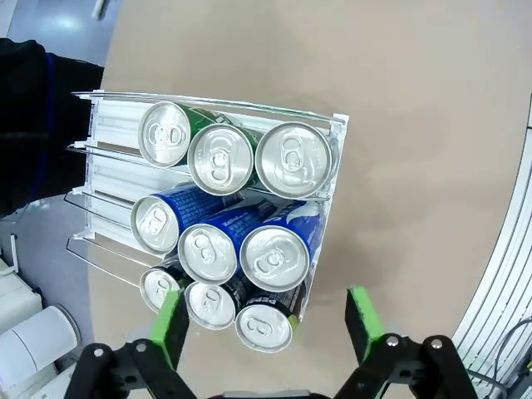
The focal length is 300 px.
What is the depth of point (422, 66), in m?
0.28
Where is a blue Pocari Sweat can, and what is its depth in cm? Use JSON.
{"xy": [161, 215], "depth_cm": 23.3}
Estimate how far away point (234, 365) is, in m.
0.42
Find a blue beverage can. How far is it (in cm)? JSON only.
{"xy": [278, 251], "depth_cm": 21.1}
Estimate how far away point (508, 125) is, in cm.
26.2
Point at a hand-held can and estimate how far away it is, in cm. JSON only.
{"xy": [267, 322], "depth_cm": 24.5}
